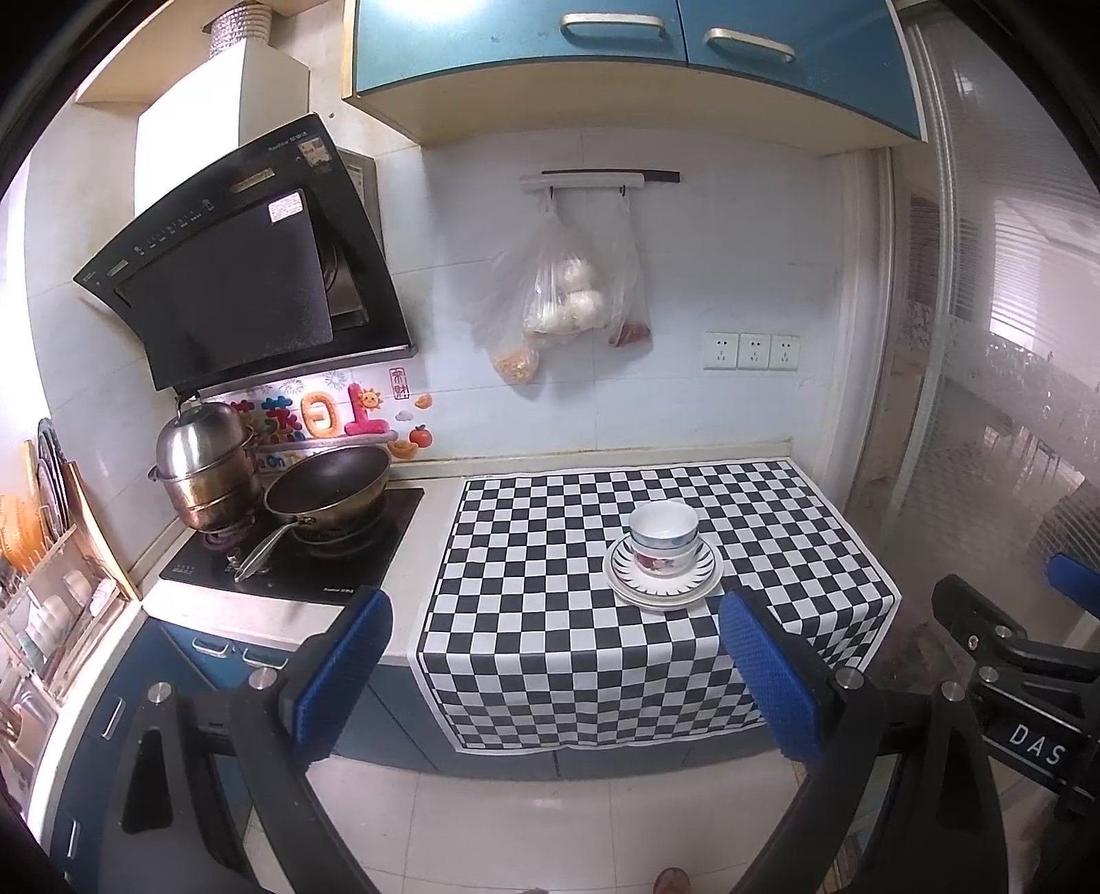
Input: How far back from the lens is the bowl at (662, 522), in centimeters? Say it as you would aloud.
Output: sixty-six centimetres
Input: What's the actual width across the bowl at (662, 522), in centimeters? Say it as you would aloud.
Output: eleven centimetres
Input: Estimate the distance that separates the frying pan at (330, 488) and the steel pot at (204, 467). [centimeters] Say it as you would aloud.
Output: thirty-three centimetres
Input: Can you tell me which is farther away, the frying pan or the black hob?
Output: the frying pan
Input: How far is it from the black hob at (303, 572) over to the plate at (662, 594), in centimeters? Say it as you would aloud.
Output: seventy-one centimetres
